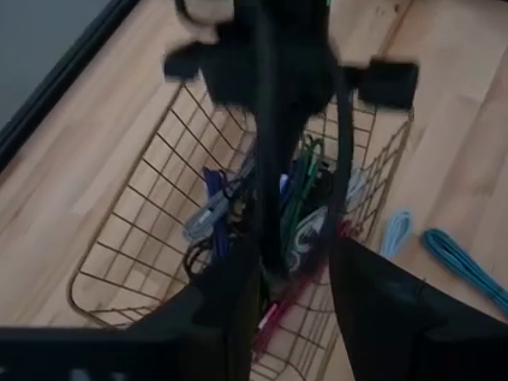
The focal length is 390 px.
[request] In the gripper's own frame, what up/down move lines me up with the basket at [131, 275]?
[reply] It's 8 in down.
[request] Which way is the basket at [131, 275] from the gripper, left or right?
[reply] The answer is left.
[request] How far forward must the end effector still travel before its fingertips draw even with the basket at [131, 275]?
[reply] Roughly 11 in.
